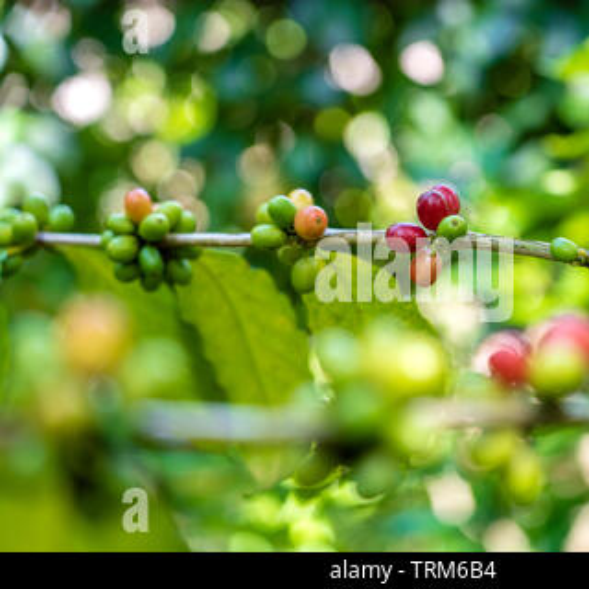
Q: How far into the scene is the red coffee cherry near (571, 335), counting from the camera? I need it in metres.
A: 0.30m
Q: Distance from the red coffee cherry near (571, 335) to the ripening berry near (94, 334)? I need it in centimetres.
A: 12cm
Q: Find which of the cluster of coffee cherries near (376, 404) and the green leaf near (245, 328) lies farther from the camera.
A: The green leaf
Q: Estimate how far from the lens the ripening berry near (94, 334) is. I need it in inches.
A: 9in
